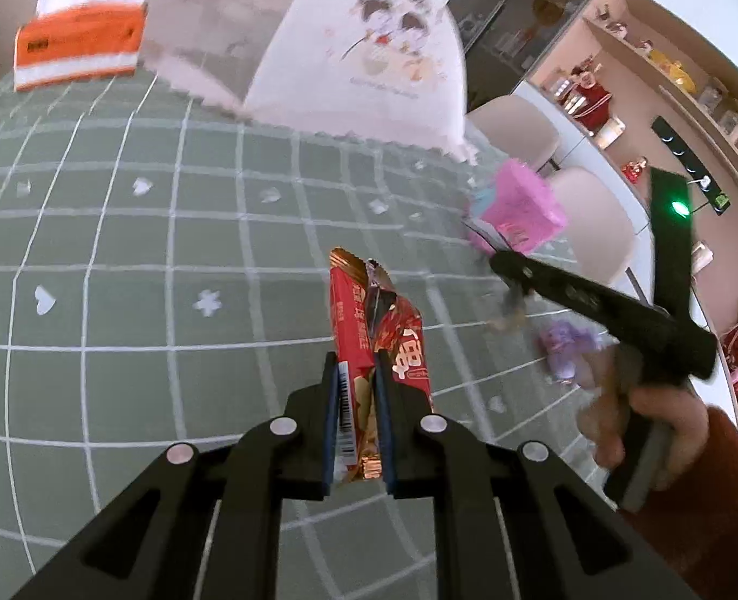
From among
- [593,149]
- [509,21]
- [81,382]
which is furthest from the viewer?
[509,21]

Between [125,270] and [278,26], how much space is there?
0.910 ft

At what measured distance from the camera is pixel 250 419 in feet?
0.495

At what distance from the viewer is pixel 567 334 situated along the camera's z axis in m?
0.292

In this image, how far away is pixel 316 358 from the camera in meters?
0.188

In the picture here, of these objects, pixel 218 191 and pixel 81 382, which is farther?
pixel 218 191

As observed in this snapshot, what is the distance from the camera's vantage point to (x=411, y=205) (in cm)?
32.2

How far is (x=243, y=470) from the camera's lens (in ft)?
0.208

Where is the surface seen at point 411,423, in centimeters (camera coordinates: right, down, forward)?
(1.1, 3.3, 8.3)

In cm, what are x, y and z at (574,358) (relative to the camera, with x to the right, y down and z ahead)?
(20.1, 5.9, 27.7)

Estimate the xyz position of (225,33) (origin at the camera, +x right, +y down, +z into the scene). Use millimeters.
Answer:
(-161, -302, 260)

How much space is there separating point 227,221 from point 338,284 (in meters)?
0.121

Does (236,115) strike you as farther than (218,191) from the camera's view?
Yes

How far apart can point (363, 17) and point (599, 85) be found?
1.480 meters

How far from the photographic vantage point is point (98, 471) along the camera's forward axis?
9.7 cm

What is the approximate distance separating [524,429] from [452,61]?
484 mm

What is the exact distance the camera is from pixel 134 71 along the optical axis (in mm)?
224

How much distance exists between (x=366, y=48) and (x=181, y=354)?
0.370m

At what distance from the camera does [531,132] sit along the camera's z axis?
98.0 cm

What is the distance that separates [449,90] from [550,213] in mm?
263

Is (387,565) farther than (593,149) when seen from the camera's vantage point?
No

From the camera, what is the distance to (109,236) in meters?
0.152

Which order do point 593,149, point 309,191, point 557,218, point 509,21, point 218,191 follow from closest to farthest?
point 218,191
point 309,191
point 557,218
point 593,149
point 509,21
